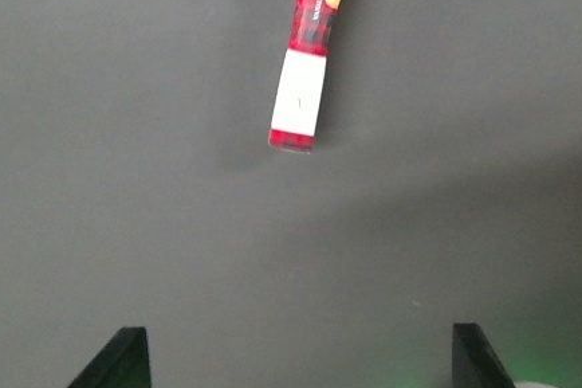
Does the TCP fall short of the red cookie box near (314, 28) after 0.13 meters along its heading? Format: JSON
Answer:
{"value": true}
